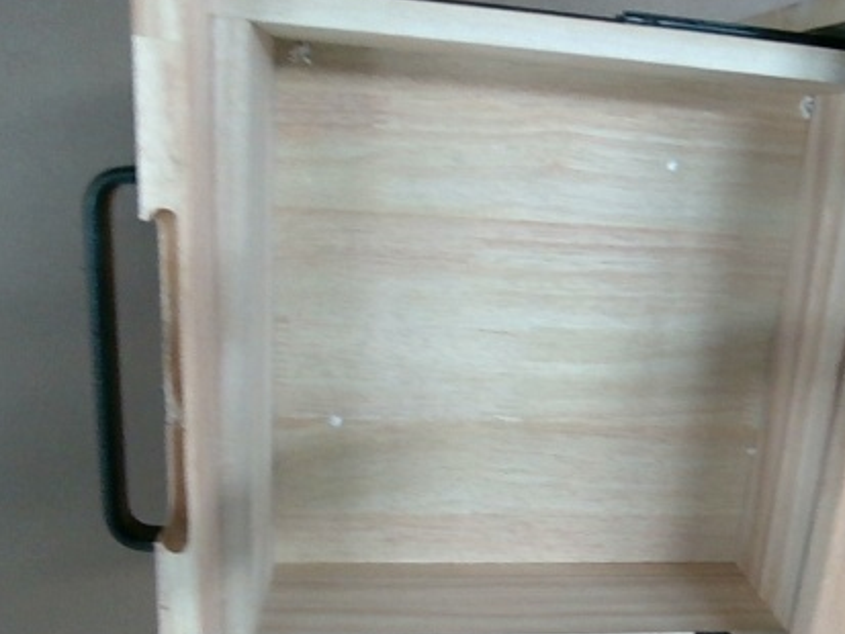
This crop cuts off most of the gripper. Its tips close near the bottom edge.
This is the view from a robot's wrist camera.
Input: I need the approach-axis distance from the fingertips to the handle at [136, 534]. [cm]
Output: 17 cm.
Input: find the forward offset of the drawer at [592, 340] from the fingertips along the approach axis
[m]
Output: 0.25 m.
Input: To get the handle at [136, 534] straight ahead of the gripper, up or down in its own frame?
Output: Down.
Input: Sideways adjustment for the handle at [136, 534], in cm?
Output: Left by 15 cm.
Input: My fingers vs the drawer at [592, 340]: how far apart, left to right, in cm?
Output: Right by 5 cm.
